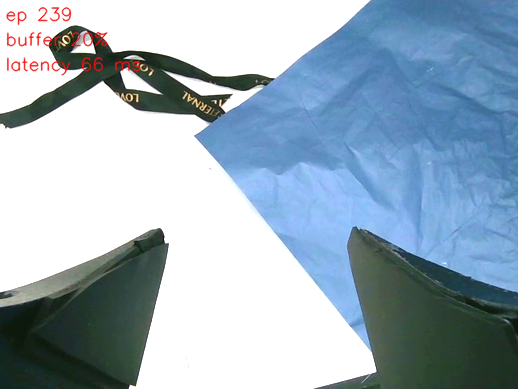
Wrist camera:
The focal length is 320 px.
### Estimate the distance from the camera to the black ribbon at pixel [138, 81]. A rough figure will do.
40 cm.

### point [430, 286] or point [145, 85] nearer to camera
Point [430, 286].

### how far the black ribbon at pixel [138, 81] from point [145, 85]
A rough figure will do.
1 cm.

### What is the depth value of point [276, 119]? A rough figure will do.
37 cm.

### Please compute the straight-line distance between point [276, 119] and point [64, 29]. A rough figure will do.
32 cm.

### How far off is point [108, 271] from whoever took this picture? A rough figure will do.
9 cm.

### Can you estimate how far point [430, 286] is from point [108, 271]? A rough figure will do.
9 cm.

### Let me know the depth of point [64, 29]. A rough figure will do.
42 cm.

